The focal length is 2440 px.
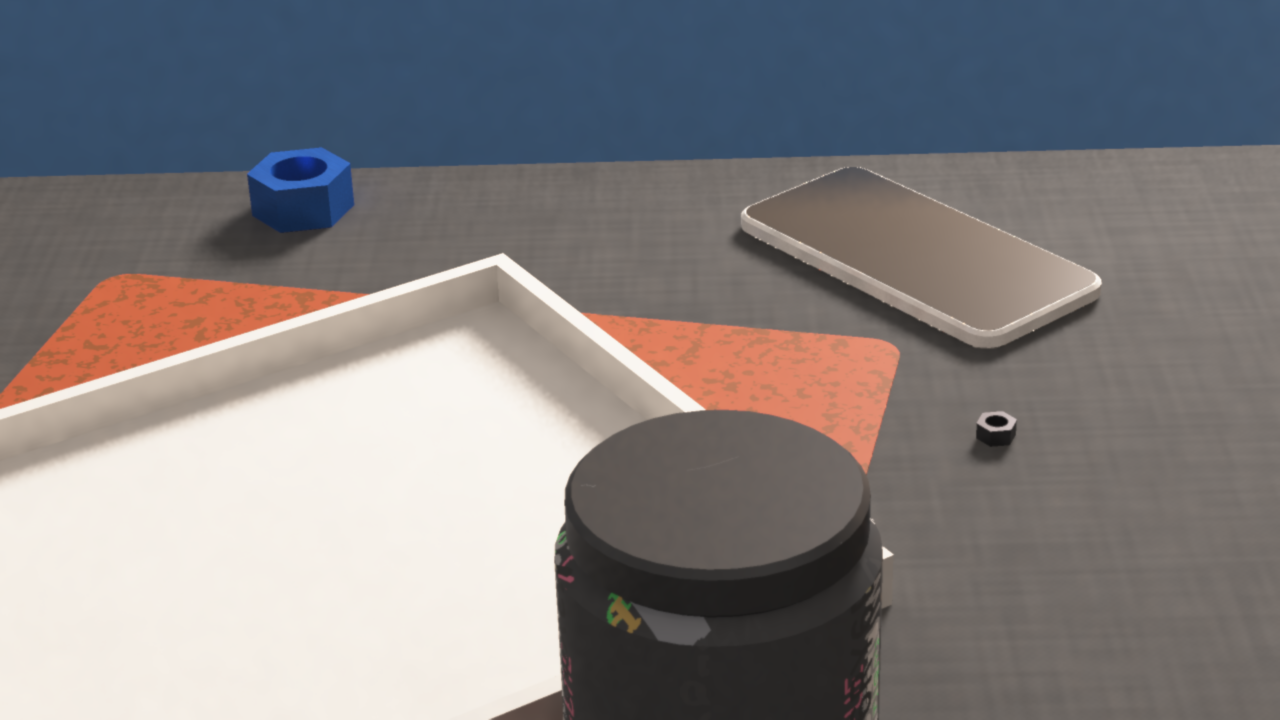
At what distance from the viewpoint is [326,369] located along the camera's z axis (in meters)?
0.934

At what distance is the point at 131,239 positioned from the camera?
3.416 ft

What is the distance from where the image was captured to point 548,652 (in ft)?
2.540

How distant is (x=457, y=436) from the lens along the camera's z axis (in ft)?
2.916

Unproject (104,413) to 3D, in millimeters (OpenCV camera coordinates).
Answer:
(-198, 20, 900)

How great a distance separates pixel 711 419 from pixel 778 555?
6.9cm

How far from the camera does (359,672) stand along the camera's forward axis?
76.8cm

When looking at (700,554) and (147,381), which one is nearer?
(700,554)

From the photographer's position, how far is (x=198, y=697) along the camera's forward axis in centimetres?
76.0

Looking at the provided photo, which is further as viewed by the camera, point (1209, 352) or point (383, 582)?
point (1209, 352)

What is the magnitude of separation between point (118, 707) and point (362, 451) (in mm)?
158

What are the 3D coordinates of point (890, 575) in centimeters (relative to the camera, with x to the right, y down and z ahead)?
(8.1, 7.0, 79.0)

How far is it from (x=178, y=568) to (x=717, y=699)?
10.30 inches

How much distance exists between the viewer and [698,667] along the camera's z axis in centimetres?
62.4

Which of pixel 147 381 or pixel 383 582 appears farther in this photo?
pixel 147 381

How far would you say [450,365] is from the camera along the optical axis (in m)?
0.934

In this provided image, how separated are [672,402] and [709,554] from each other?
0.838 ft
